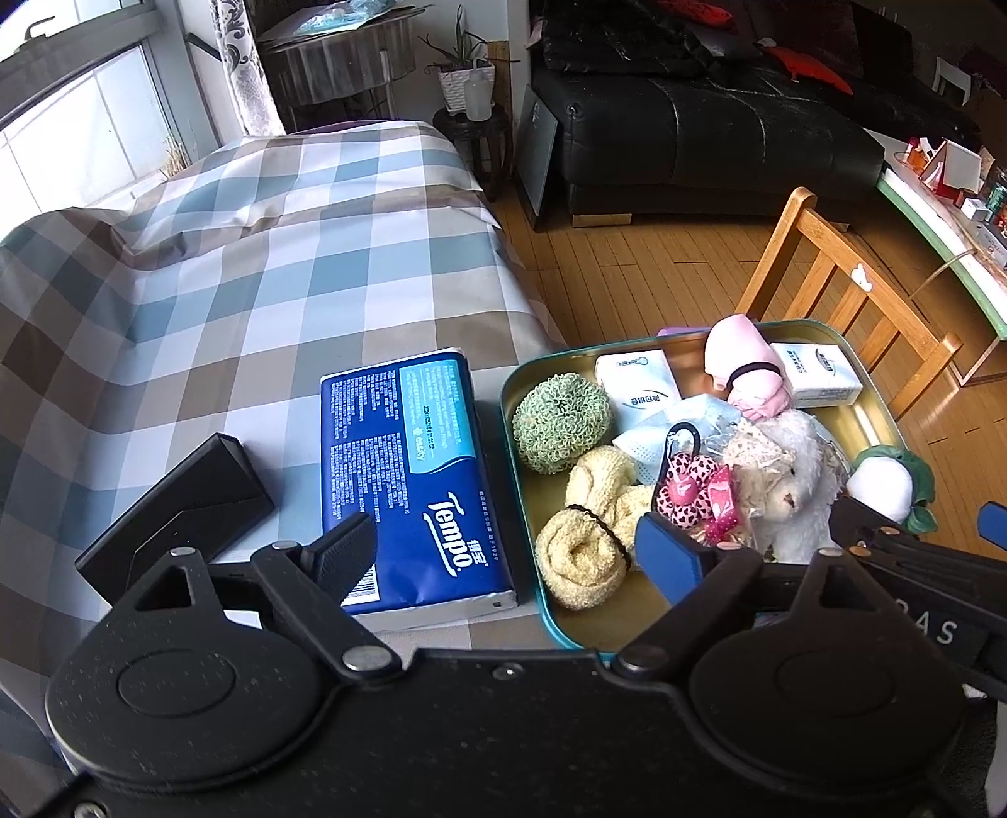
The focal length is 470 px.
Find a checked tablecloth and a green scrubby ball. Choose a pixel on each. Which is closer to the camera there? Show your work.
Checked tablecloth: pixel (252, 252), depth ≈ 45.7 cm
Green scrubby ball: pixel (561, 422), depth ≈ 26.7 cm
Compare the depths: 26.7 < 45.7
Closer to the camera: green scrubby ball
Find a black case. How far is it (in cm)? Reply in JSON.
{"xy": [183, 504], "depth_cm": 25.2}
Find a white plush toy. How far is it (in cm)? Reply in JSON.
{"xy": [800, 479], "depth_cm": 20.2}
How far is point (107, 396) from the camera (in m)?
0.354
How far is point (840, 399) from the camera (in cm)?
30.4
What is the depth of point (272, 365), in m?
0.369
